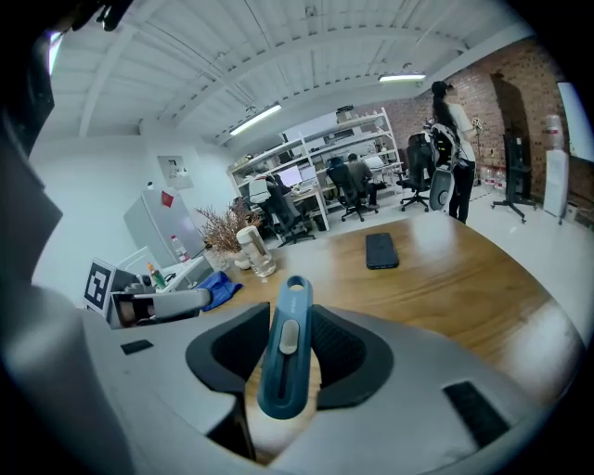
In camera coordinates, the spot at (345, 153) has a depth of 2.95 meters.
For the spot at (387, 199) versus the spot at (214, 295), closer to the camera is the spot at (214, 295).
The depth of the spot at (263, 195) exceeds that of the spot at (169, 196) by 0.56 meters.
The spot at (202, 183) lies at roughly 2.16 meters from the camera.
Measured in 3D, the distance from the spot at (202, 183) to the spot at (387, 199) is 3.56 meters.
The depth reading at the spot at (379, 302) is 0.21 meters.
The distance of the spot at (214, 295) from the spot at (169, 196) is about 1.46 meters.
